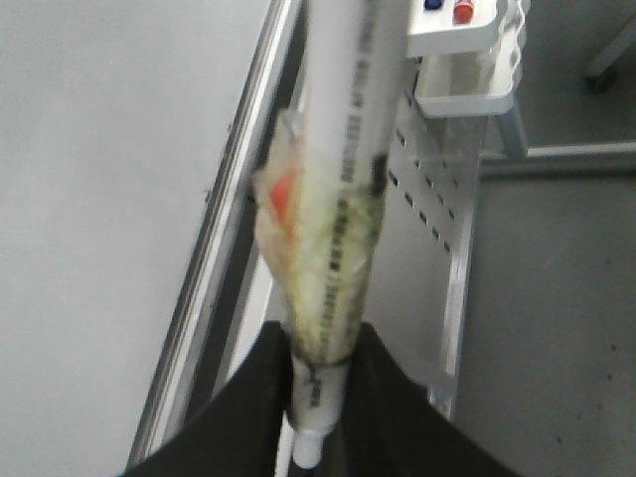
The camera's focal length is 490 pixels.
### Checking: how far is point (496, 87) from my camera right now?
17.0 inches

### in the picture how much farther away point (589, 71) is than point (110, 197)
32.5 inches

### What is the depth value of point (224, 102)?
9.0 inches

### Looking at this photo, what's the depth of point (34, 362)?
6.1 inches

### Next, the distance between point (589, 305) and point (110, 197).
35.6 inches

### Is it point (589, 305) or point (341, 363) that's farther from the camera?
Point (589, 305)

